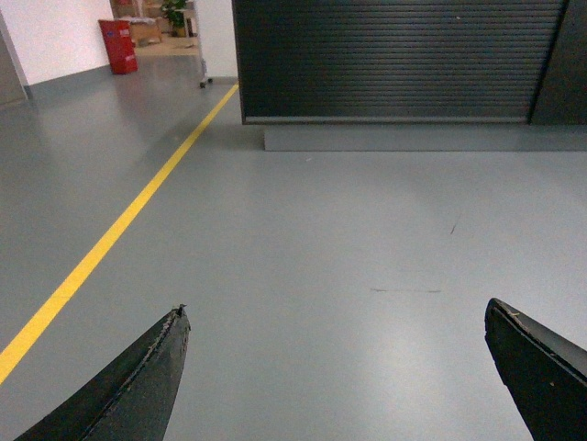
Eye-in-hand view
Estimate the camera's range to pixel (565,396). Use centimetres. A rough figure will do. Reply in plain English.
Answer: 7 centimeters or so.
Is distance camera to pixel (146,372) smaller than 20 centimeters? (yes/no)
Answer: yes
If I'm looking through this camera, how far away is pixel (520,38)? Use centimetres. A rough figure will do. Reply in plain English.
Answer: It's 154 centimeters away.
Which of these two is further from the camera: pixel (567,34), pixel (5,322)? Reply in plain English.
Answer: That's pixel (567,34).
I'd like the distance from the camera to pixel (318,425). Use centimetres. A rough figure will do. Reply in plain English.
Answer: Maybe 67 centimeters.
the depth at pixel (128,229)? Use centimetres. A rough figure will do. Reply in plain English.
Answer: I'd say 125 centimeters.
how far between pixel (146,372) and pixel (565,396)
Use centimetres. A rough figure will do. Reply in plain English.
Answer: Estimated: 9 centimeters.
